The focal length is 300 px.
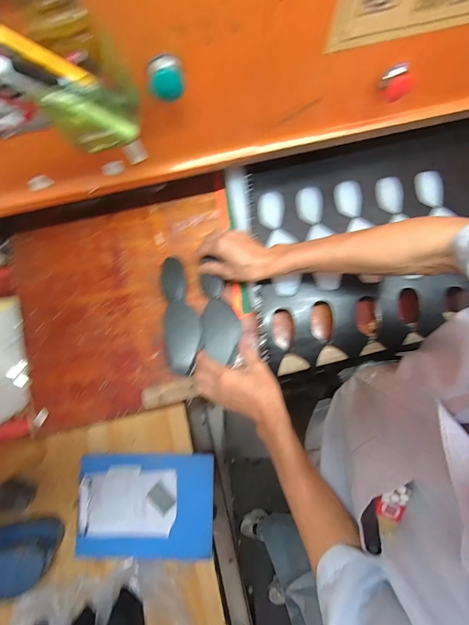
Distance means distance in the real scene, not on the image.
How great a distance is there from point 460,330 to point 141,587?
0.797m

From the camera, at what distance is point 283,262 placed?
1.536 feet

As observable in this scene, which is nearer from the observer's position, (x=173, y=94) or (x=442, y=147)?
(x=173, y=94)

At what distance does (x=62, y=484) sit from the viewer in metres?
0.730

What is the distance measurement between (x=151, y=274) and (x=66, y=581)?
713 millimetres

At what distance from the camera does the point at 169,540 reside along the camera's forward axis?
2.280ft

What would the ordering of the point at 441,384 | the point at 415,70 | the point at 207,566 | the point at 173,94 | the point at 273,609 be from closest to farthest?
the point at 441,384
the point at 173,94
the point at 415,70
the point at 207,566
the point at 273,609

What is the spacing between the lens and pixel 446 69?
17.69 inches

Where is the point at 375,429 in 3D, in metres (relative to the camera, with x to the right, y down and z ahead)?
(0.175, 0.145, 0.372)

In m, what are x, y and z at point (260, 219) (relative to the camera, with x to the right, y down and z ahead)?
(0.049, -0.174, 0.566)

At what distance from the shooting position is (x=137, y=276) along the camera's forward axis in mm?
594

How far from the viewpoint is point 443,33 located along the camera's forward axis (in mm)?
392

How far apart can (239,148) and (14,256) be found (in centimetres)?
49.1

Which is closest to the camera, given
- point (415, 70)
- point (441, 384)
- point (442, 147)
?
point (441, 384)

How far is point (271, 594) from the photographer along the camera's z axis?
4.186ft

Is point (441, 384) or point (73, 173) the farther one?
point (73, 173)

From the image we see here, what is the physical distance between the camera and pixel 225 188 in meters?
0.611

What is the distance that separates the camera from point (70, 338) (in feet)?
1.887

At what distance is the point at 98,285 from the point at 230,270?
281 millimetres

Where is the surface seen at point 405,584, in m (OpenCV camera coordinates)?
(0.134, 0.214, 0.236)

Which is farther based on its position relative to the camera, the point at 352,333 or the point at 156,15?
the point at 352,333

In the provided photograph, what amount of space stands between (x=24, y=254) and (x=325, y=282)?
1.952 ft

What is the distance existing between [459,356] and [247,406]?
0.274m
